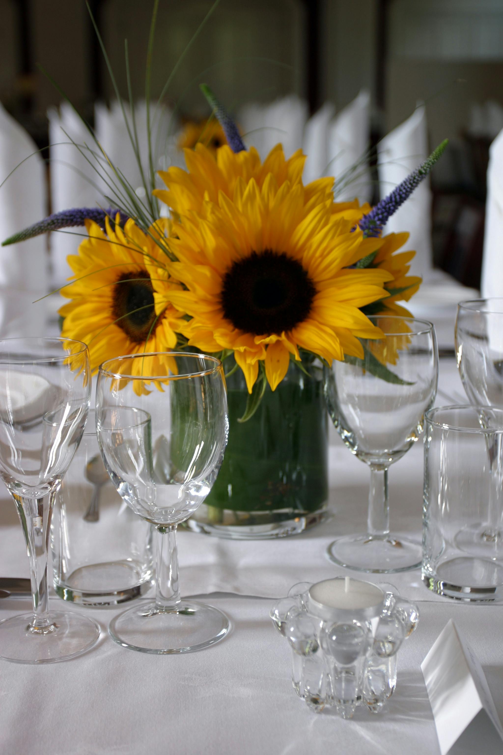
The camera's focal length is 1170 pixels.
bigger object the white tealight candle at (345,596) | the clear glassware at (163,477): clear glassware
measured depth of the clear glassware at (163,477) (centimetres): 61
